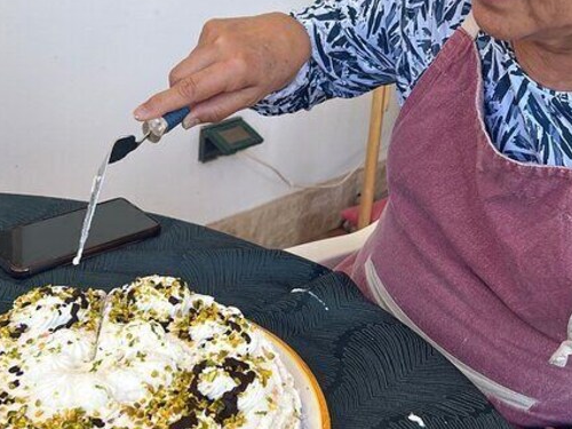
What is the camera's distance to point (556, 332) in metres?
1.08

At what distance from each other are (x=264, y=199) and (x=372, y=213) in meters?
0.33

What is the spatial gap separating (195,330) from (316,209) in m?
1.89

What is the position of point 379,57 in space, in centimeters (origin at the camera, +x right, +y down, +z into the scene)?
(14, -24, 131)

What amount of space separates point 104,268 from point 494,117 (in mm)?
526

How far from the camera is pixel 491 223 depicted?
109 cm

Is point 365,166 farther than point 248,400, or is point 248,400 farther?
point 365,166

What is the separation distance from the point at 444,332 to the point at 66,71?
3.67ft

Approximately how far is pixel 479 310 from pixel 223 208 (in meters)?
1.39

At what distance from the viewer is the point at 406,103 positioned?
1.22 m

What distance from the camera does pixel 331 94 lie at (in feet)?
4.47

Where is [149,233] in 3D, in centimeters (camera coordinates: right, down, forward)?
(-18, 2, 113)

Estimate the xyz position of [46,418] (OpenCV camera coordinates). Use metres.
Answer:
(-0.20, 0.17, 0.75)

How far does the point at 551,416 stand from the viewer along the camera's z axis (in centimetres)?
112

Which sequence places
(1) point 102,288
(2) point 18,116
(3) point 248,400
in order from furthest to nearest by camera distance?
(2) point 18,116, (1) point 102,288, (3) point 248,400

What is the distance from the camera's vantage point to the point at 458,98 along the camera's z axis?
45.0 inches

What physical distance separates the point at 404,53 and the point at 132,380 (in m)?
0.69

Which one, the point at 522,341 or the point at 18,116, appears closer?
the point at 522,341

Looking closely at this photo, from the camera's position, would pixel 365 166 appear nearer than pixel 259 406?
No

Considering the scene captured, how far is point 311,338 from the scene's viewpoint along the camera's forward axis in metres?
0.99

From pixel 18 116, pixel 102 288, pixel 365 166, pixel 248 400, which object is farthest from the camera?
pixel 365 166

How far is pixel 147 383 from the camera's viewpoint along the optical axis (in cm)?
78

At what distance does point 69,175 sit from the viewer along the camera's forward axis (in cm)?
204
